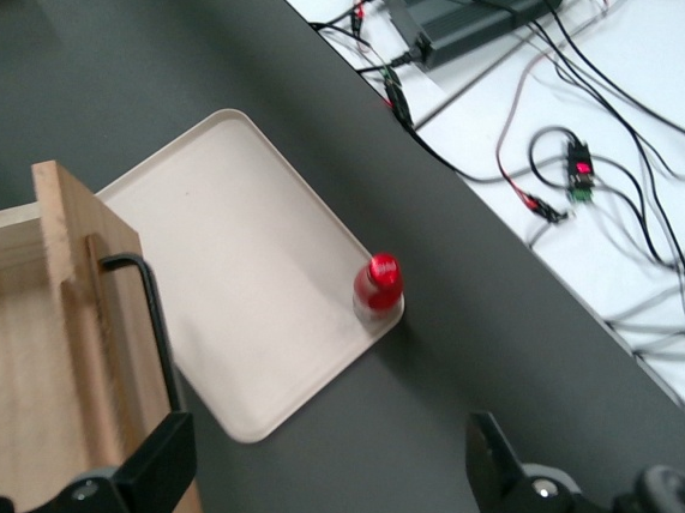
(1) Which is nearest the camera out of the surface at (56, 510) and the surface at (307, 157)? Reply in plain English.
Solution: In the comparison between the surface at (56, 510) and the surface at (307, 157), the closer to the camera is the surface at (56, 510).
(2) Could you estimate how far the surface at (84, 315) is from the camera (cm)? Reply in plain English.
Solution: In camera coordinates, the surface at (84, 315) has a depth of 27.0 centimetres.
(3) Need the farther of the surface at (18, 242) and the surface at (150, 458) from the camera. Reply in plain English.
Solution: Comparing the surface at (150, 458) and the surface at (18, 242), the more distant object is the surface at (18, 242).
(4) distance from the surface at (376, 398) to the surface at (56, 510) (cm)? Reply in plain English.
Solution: The surface at (376, 398) and the surface at (56, 510) are 50.2 centimetres apart.
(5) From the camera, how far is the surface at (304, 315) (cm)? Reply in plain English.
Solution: From where the picture was taken, the surface at (304, 315) is about 59.3 centimetres away.
